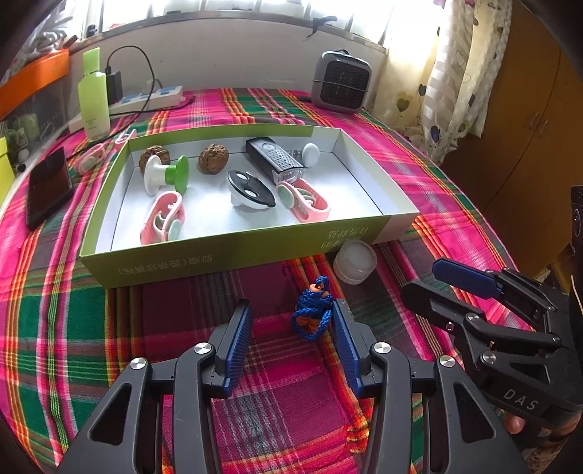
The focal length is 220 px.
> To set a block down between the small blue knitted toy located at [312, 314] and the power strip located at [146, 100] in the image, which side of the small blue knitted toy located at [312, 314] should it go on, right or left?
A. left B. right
A.
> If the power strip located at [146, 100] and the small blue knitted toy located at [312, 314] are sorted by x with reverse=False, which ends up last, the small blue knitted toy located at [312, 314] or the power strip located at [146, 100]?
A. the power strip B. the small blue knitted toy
B.
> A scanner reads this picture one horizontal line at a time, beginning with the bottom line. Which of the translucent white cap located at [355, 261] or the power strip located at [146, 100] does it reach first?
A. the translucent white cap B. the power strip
A.
